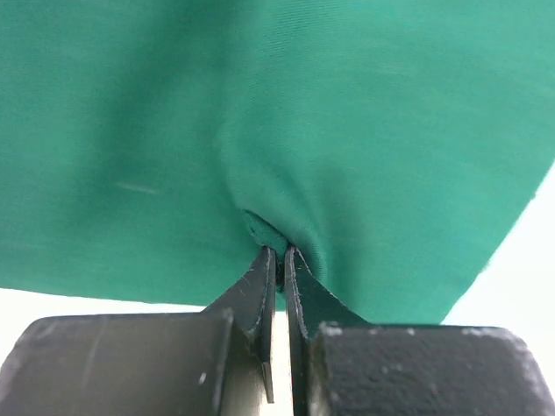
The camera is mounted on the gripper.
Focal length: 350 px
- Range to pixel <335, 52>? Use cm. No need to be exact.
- 13 centimetres
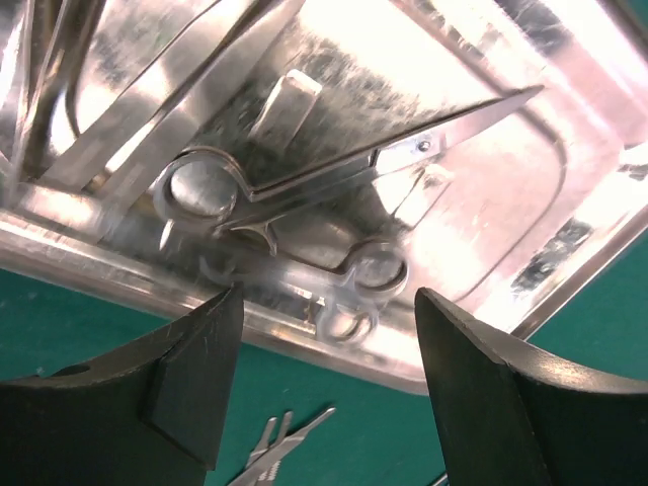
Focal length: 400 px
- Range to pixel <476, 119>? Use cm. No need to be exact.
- 14 centimetres
